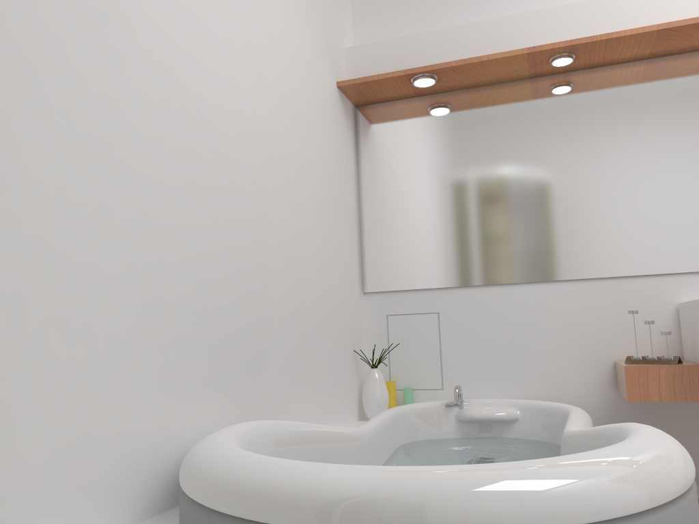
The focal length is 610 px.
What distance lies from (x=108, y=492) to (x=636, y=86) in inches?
94.9

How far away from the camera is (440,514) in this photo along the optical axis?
0.80 m

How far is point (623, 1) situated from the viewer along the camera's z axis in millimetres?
2414

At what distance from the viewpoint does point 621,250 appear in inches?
96.1

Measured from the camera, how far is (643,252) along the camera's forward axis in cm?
241

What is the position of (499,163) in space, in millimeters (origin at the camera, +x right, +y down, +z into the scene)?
(652, -429, 2635)

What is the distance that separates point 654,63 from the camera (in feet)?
8.12

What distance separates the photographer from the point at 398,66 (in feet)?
8.83

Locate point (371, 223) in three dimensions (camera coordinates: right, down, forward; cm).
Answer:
(10, -18, 280)

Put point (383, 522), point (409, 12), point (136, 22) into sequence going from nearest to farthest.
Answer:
point (383, 522)
point (136, 22)
point (409, 12)

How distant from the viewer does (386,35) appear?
2877mm

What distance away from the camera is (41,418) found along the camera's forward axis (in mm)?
1008

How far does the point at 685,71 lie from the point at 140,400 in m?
2.38

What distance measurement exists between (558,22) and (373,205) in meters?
1.09

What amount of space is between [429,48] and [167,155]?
1625 millimetres

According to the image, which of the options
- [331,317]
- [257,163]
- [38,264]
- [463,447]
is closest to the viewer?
[38,264]

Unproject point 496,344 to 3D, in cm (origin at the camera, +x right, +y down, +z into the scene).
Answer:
(62, 35, 257)

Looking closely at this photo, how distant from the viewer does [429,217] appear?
271 cm

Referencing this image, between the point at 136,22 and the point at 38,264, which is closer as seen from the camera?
the point at 38,264

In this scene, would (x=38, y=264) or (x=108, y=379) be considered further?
(x=108, y=379)

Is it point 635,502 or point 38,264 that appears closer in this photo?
point 635,502

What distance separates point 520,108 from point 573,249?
0.66 meters

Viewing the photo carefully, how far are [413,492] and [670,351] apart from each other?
1.93 meters
